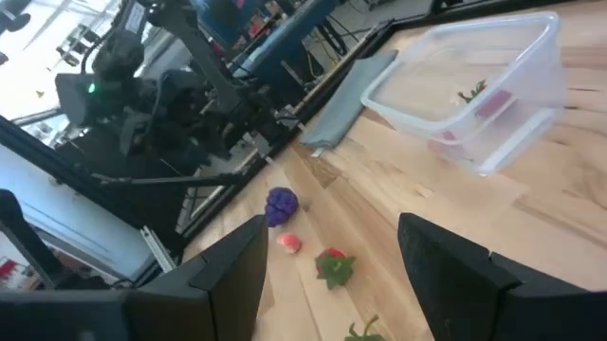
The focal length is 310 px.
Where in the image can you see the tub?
(474, 90)

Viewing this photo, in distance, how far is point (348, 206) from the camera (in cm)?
40.1

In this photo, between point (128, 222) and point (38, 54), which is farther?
point (38, 54)

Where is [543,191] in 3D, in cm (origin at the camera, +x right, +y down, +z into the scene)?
(18.3, 1.5, 23.4)

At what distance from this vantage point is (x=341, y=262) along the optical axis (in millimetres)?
308

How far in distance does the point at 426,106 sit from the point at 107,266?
4131 millimetres

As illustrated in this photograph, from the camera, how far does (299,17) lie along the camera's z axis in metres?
1.09

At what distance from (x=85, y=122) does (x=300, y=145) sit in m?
0.38

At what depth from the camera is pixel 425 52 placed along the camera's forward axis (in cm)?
36.6

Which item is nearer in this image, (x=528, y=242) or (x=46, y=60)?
(x=528, y=242)

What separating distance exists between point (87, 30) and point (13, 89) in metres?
1.02

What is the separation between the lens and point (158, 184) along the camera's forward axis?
698 millimetres

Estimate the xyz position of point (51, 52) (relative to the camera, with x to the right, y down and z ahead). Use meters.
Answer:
(-2.892, -1.368, 3.494)

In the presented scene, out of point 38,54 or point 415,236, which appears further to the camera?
point 38,54

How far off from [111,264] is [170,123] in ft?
12.86

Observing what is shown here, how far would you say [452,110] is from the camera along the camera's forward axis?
1.234 ft

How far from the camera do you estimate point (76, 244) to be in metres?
3.38

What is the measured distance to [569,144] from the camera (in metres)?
0.24
